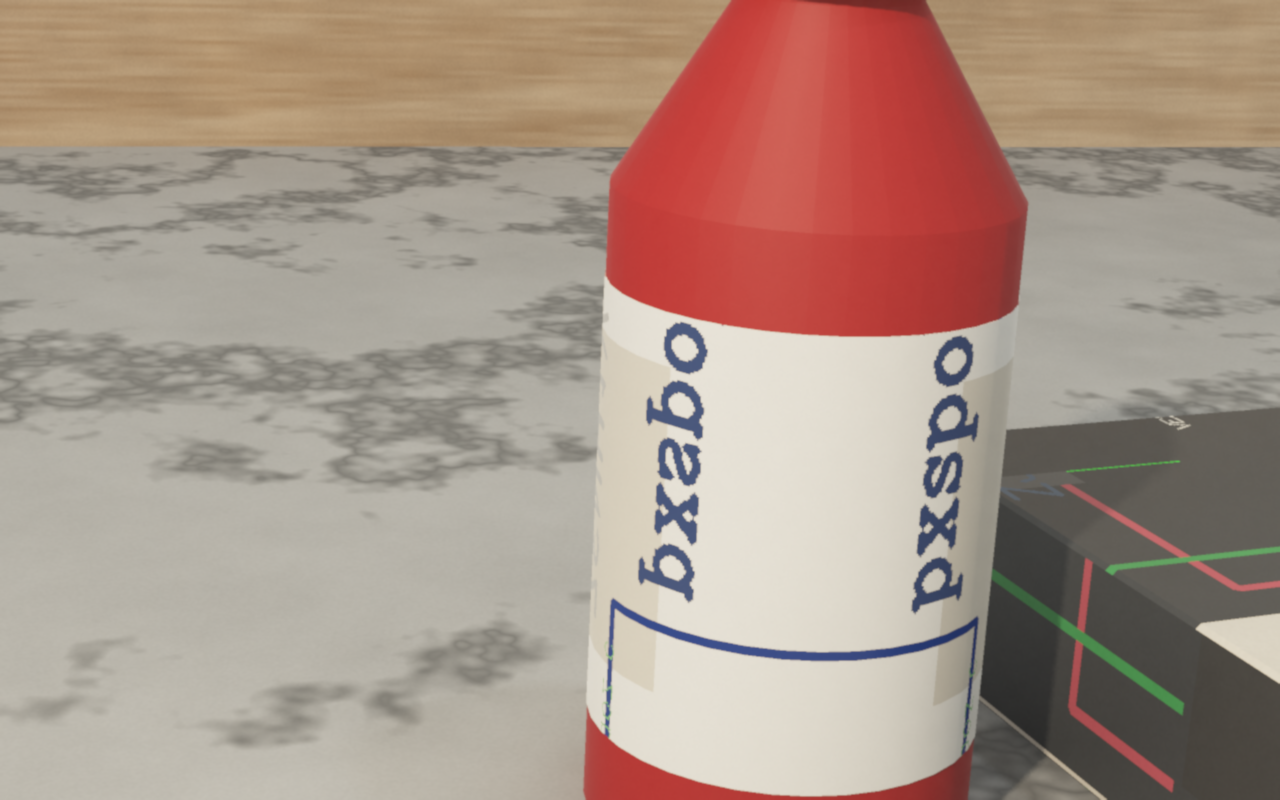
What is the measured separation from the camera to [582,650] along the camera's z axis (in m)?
0.382

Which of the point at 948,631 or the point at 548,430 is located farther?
the point at 548,430

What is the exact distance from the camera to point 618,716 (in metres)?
0.311

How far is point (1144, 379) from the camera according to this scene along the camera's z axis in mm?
567

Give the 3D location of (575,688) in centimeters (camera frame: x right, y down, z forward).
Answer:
(-1.1, 4.9, 36.6)

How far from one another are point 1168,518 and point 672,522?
0.324ft

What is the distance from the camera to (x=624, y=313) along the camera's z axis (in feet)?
0.975

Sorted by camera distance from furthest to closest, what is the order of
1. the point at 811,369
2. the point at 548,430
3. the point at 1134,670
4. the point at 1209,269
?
the point at 1209,269 > the point at 548,430 > the point at 1134,670 > the point at 811,369

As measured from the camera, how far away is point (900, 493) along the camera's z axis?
290mm

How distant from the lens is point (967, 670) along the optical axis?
0.310 m

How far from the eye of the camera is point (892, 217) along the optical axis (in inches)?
10.96

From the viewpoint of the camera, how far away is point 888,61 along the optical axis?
0.284 meters

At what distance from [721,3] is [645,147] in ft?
1.856

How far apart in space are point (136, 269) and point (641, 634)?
1.194ft

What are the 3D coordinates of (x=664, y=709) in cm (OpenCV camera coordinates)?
(0.3, 4.4, 30.3)

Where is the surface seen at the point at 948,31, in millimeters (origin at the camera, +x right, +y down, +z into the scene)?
(126, -150, 874)

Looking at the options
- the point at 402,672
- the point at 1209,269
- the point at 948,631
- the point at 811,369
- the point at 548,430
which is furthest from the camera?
the point at 1209,269

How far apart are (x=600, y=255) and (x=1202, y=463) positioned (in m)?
0.320

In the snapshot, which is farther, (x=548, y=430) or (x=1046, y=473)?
(x=548, y=430)

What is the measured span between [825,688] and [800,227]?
65mm

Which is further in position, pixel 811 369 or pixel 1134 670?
pixel 1134 670

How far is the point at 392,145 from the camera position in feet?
2.730

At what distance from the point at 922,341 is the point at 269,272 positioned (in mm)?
380
